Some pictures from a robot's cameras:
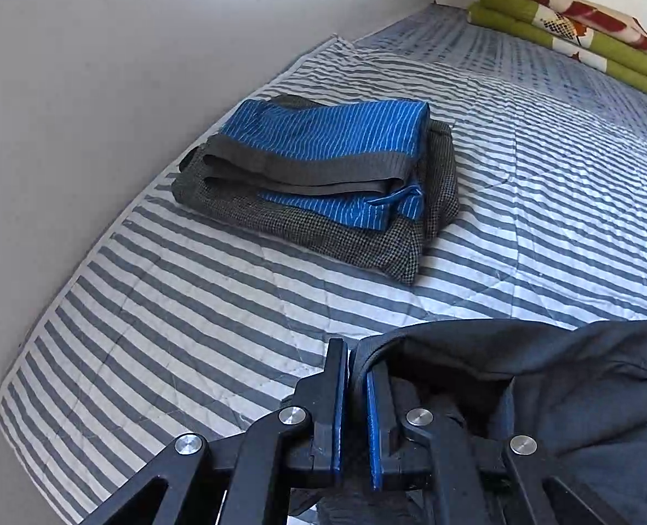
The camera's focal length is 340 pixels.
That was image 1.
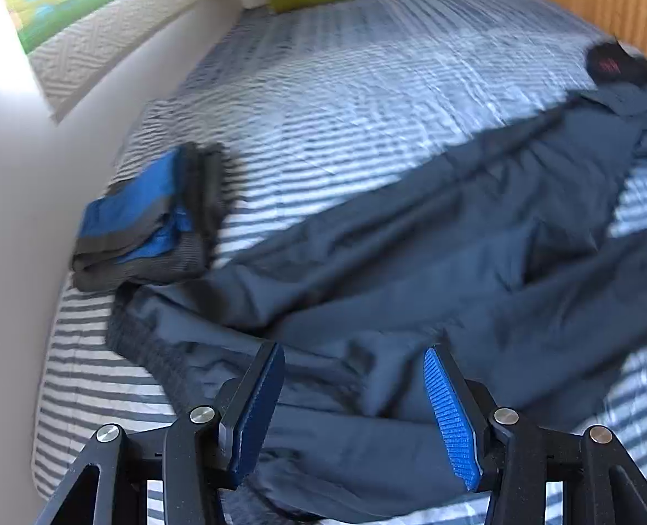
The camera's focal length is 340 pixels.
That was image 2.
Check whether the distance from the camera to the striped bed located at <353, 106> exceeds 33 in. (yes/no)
No
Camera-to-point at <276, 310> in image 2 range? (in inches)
13.2
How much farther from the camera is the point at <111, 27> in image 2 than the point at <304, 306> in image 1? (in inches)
10.9
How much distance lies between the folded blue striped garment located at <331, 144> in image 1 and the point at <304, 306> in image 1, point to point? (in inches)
6.2
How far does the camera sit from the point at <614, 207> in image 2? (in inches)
11.5
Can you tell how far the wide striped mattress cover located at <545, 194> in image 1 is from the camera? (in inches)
14.0
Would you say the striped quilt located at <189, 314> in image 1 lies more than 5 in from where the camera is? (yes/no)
Yes
